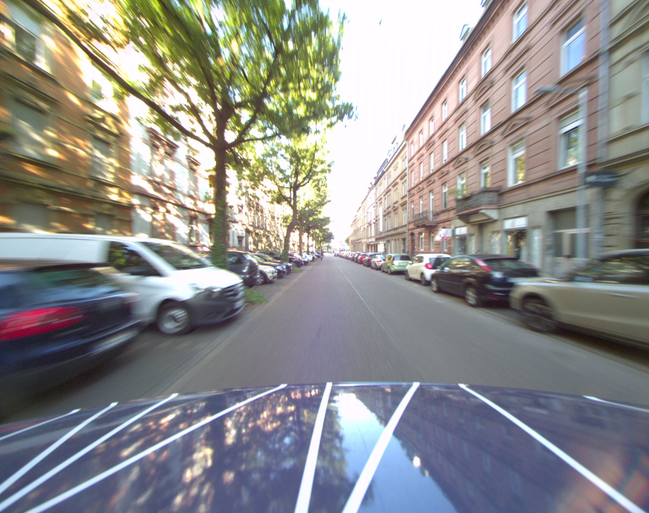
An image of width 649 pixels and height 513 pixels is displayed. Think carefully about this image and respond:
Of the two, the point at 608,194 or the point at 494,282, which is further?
the point at 608,194

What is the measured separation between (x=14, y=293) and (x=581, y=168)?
1421cm

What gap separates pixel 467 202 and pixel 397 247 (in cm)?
1968

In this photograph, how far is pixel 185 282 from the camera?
4.96 meters

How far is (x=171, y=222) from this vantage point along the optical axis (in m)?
17.2

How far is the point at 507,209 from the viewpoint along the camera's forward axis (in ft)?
43.9

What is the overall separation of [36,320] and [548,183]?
50.8 feet

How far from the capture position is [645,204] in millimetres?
8087

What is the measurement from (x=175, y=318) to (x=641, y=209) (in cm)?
1372

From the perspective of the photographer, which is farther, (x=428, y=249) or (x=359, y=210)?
(x=359, y=210)

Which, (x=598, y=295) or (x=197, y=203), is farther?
(x=197, y=203)

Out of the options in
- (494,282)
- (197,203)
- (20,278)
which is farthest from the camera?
(197,203)

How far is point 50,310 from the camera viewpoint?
8.63 ft

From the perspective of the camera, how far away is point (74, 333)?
269cm

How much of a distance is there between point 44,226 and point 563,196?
20.0 m

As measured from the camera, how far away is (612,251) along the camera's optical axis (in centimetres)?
842

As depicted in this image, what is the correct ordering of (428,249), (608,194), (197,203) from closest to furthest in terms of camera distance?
(608,194) → (197,203) → (428,249)

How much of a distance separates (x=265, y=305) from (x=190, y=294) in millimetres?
3527

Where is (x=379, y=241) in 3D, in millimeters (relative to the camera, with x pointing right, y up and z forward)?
(9427, 2486, 43331)

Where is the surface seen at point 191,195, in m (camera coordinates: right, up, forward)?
(-10.25, 4.71, 20.13)

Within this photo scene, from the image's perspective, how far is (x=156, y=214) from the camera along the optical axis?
1584cm

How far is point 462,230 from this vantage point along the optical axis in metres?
18.1

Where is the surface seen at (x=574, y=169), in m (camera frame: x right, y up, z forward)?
(9.52, 3.29, 9.52)
